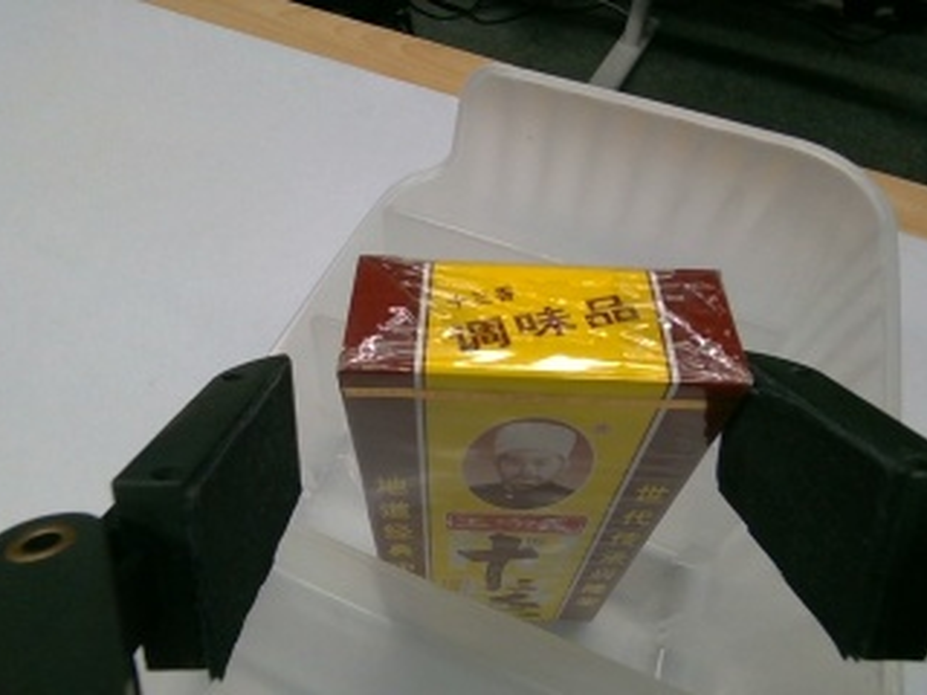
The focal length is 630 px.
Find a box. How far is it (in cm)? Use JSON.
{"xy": [546, 383], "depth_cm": 9.7}
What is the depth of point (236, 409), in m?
0.079
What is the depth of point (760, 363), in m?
0.089
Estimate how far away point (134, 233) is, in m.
0.276
